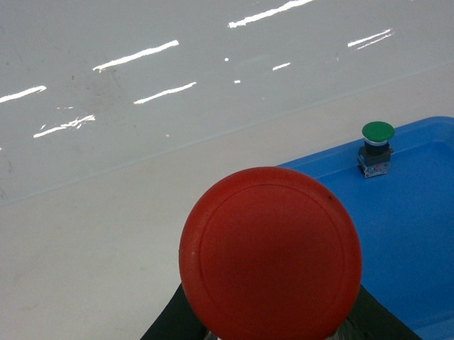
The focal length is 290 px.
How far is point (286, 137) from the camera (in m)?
0.522
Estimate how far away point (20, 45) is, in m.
0.489
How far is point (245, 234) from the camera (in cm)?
6.1
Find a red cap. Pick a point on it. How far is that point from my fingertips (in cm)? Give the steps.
Where the fingertips would meet: at (257, 242), depth ≈ 10.0 cm
Red cap: at (270, 249), depth ≈ 6.0 cm
Forward = object depth - fingertip depth = 6.0 - 10.0 = -4.0 cm
Right of the fingertips ≈ -0.1 cm
Down from the fingertips ≈ -0.7 cm
Distance = sqrt(forward^2 + right^2 + down^2) = sqrt((-4.0)^2 + (-0.1)^2 + (-0.7)^2) = 4.1 cm
